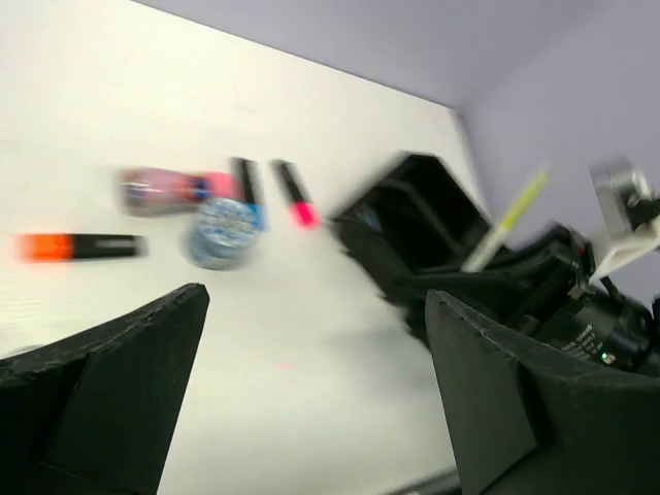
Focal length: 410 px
> How far is the orange-ended marker seen at (77, 245) from me, looking through this camera, in mm? Return JSON.
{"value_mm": 405}
> How far away from the viewer does the tray seen at (413, 201) sit, in mm? Return JSON.
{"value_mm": 623}
> Find the real distance, not the image one, between the orange-ended marker seen at (77, 245) and the tray seen at (413, 201). [mm] Return JSON.
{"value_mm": 446}
> Is the point at (187, 258) nearer the camera than the point at (147, 476), or is it the reverse? Return JSON.
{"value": "point at (147, 476)"}
> Tell me the distance from the viewpoint to the point at (457, 390). [mm] Return JSON.
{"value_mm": 112}
> I want to know how far the point at (192, 427) is from the camera. [mm] Return JSON.
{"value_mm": 416}
> Using depth, how far is the point at (147, 476) from the point at (199, 152), in mm? Return JSON.
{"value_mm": 486}
